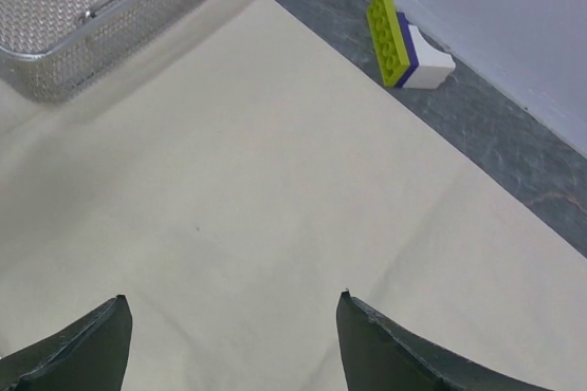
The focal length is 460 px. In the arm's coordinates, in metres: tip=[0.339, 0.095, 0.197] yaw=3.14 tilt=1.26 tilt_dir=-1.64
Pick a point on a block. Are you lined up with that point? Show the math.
Block: pixel (406, 42)
Spot straight below the gripper: (181, 371)
Offset right in the image ≈ 0.194 m
Offset up in the image ≈ 0.299 m
Image right, in the arm's axes = (cos(yaw), sin(yaw)) = (cos(3.14), sin(3.14)) = (-1.000, 0.002)
Image up, in the arm's axes = (-sin(yaw), cos(yaw)) = (-0.002, -1.000)
Move = offset right × image right + offset up × image up = 0.194 × (-1.000, 0.002) + 0.299 × (-0.002, -1.000) = (-0.195, -0.299) m
Target = tip + move = (0.339, 0.095) + (-0.195, -0.299) = (0.144, -0.204) m
Distance to move = √((-0.195)² + (-0.299)²) = 0.357 m
Lined up (within 0.02 m)? 0.357 ≥ 0.02, so no
